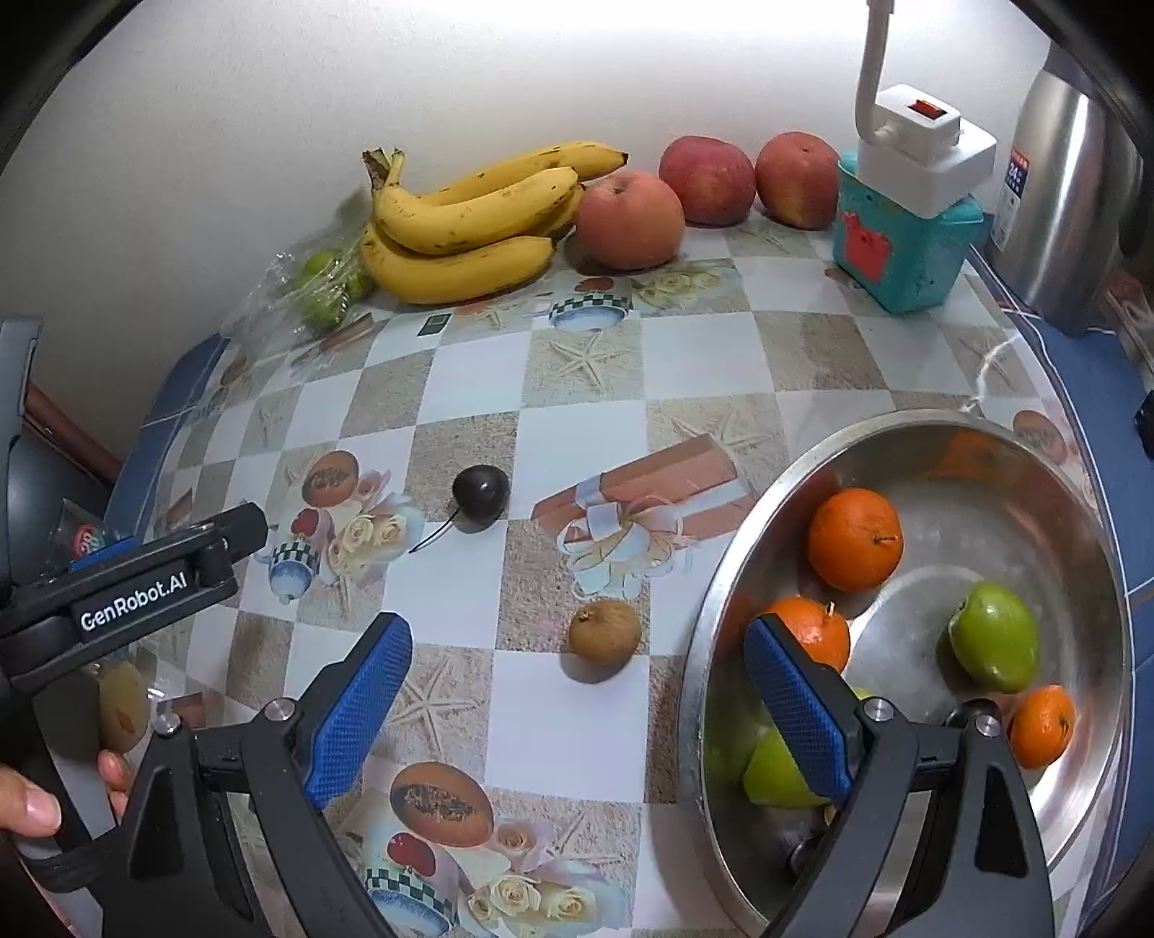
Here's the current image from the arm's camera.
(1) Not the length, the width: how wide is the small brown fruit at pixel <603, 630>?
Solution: 27 millimeters
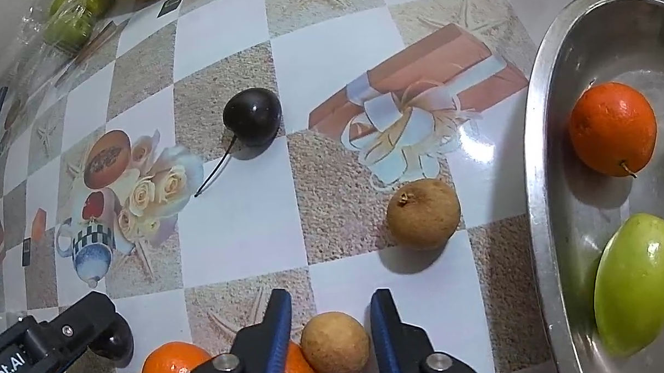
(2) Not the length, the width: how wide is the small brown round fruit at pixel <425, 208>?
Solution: 26 millimeters
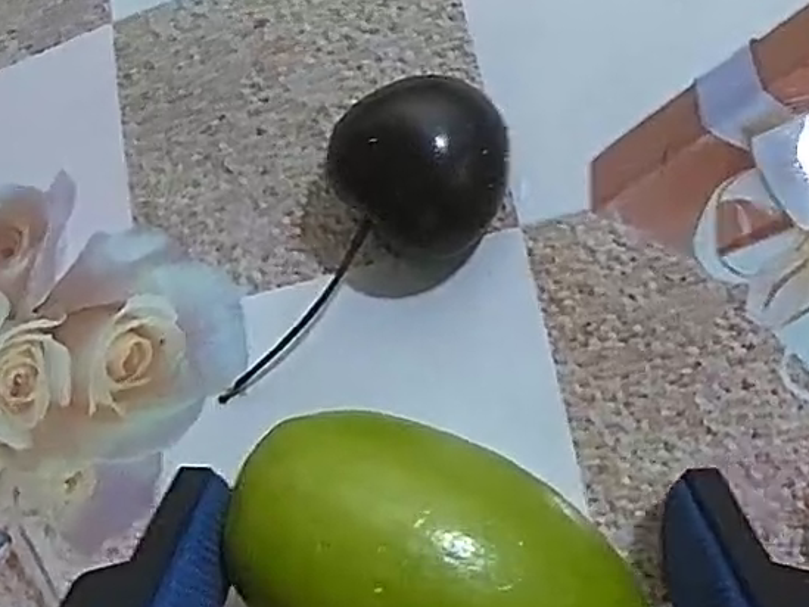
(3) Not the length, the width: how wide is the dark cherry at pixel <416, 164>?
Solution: 26 millimeters
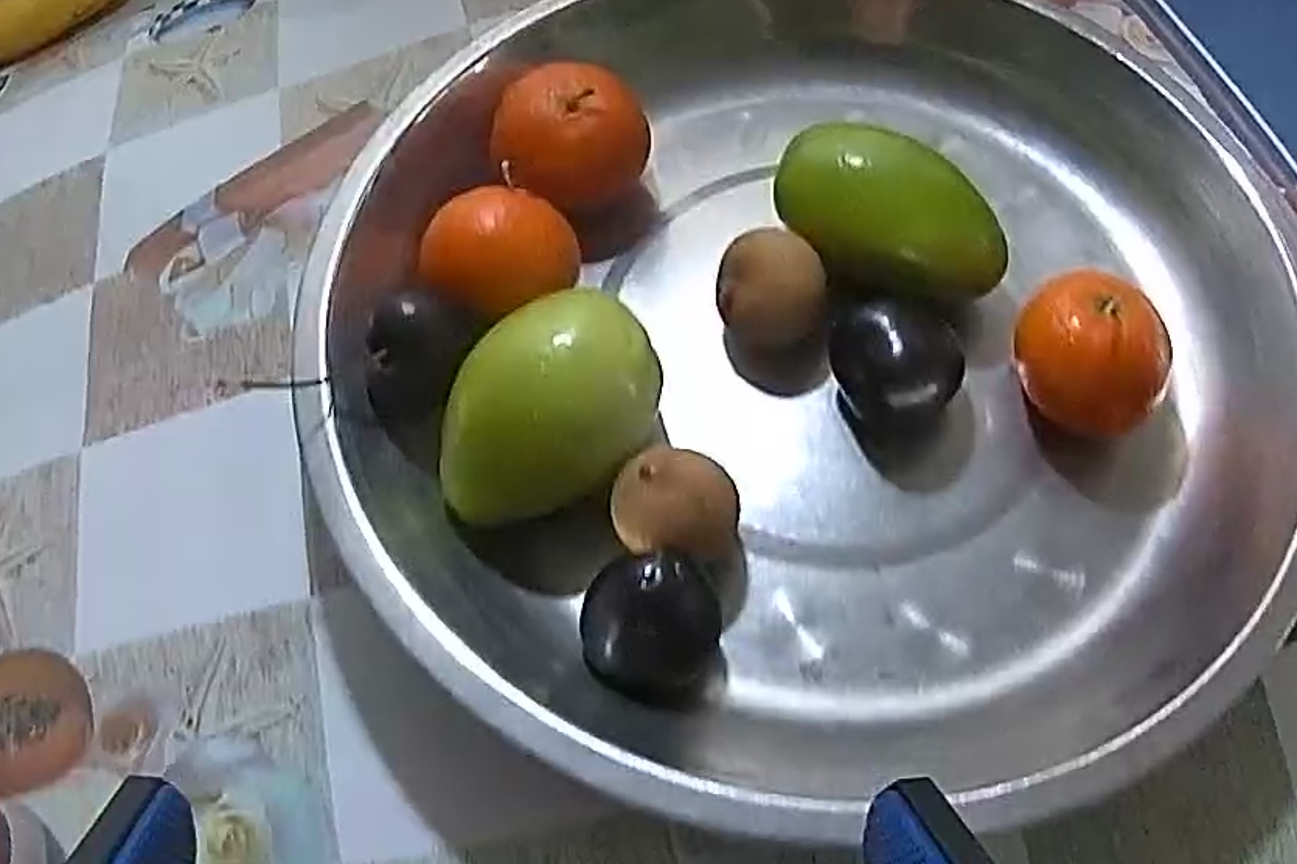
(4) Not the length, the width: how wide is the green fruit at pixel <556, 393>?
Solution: 48 millimeters
